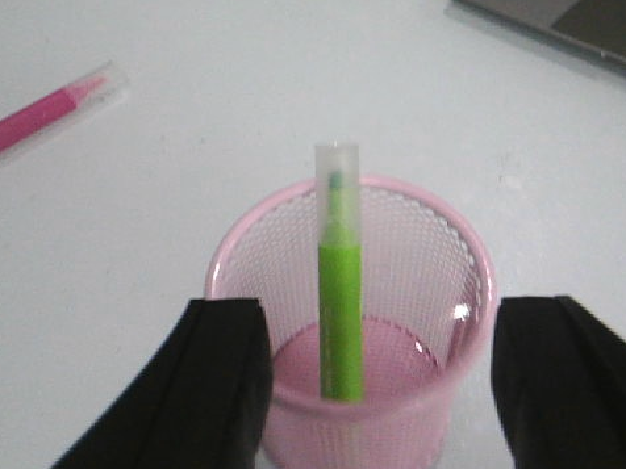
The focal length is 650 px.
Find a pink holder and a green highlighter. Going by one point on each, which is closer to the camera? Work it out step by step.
Pink holder: pixel (403, 329), depth ≈ 28.1 cm
Green highlighter: pixel (338, 191), depth ≈ 19.2 cm
Compare the depths: 19.2 < 28.1
Closer to the camera: green highlighter
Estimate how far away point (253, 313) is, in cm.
10.7
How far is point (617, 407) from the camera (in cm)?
8.4
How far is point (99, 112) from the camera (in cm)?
39.4
